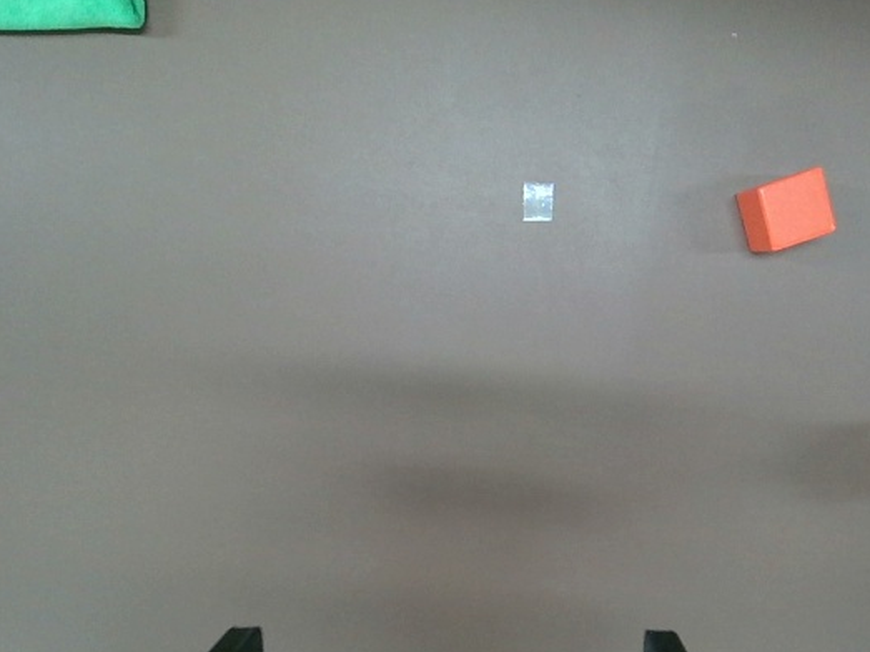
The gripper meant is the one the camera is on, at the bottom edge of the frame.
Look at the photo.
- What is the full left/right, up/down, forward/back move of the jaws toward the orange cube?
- Right 22.6 cm, then up 17.7 cm, then forward 33.4 cm.
